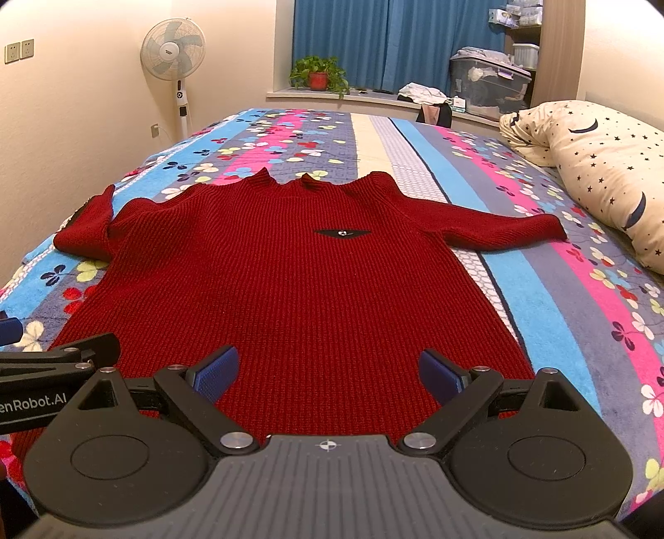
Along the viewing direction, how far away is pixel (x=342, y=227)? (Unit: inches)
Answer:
Estimated at 19.4 inches.
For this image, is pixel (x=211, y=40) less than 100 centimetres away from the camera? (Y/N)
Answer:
N
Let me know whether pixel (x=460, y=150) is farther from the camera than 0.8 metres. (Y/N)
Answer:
Y
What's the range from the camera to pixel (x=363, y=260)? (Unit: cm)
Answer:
Close to 41.8 centimetres.
